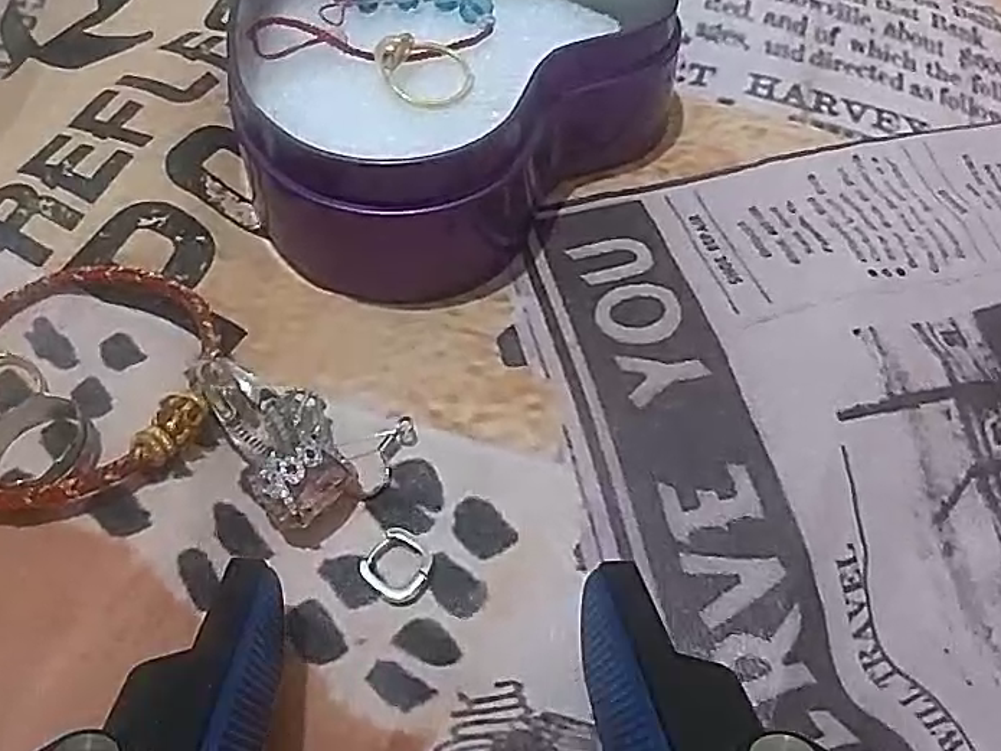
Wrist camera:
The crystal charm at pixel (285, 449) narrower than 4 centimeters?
yes
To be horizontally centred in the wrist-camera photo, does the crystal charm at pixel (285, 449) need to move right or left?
right
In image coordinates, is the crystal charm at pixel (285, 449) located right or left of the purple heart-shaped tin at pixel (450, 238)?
left
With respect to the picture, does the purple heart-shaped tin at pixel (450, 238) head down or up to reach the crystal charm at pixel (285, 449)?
down
